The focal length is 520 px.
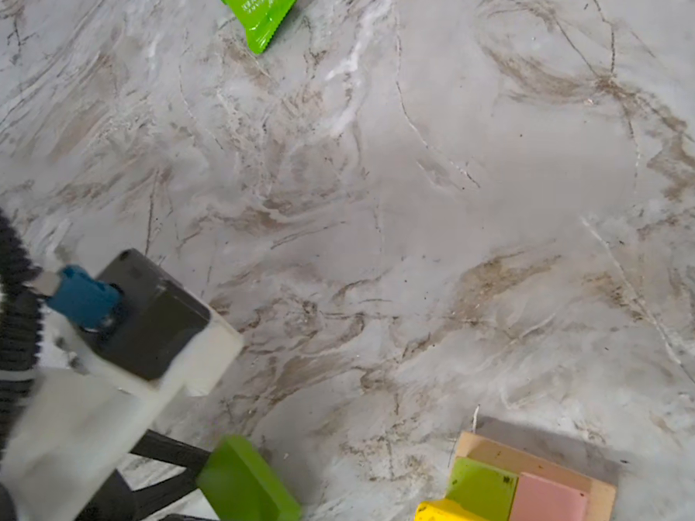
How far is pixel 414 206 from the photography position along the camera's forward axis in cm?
31.7

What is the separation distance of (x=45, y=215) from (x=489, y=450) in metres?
0.410

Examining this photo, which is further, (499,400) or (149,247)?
(149,247)

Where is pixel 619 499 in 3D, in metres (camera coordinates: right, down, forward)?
(0.121, 0.101, 0.208)

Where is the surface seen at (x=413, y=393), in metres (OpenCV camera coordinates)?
(0.037, 0.067, 0.276)

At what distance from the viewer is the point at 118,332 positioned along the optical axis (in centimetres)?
19.8

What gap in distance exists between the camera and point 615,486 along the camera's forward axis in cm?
21.0

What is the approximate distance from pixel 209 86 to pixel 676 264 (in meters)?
0.363

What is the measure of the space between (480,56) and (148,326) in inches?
9.69

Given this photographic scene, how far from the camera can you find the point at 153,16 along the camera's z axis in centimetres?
51.7

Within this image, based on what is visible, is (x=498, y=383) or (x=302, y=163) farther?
(x=302, y=163)

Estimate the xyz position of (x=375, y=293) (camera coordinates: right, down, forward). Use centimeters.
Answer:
(1.9, 1.9, 31.0)

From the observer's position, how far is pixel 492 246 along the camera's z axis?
281 millimetres

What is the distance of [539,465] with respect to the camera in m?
0.218

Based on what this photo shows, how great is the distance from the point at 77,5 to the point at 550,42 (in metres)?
0.470

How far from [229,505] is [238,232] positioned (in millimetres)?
167

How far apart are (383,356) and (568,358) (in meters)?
0.103

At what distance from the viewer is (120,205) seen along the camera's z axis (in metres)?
0.449

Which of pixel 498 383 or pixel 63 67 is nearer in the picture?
pixel 498 383

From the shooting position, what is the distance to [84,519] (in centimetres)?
20.9

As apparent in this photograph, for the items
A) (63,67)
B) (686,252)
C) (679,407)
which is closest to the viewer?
(679,407)

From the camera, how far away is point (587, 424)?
0.740ft

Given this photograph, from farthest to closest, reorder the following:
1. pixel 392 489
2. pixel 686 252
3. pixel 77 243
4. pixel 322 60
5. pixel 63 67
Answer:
1. pixel 63 67
2. pixel 77 243
3. pixel 322 60
4. pixel 392 489
5. pixel 686 252
